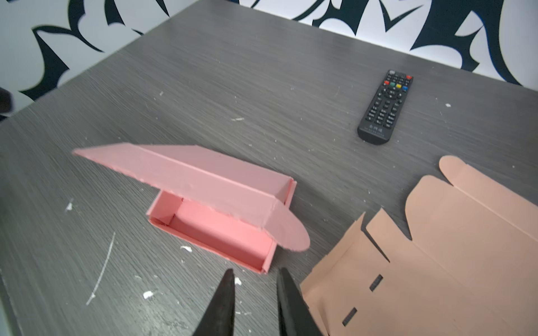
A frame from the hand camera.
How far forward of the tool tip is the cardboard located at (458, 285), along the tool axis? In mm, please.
63 millimeters more.
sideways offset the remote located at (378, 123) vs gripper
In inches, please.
Approximately 7.3 inches to the right.
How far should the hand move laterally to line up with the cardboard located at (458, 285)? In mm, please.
216 millimeters to the right to line up with the cardboard located at (458, 285).
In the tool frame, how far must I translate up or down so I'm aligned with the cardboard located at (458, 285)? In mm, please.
The TCP, moving up or down in the gripper's own frame to center on the cardboard located at (458, 285), needs to go 104 millimeters down.
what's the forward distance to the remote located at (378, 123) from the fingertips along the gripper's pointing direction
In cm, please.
Looks like 21.6 centimeters.
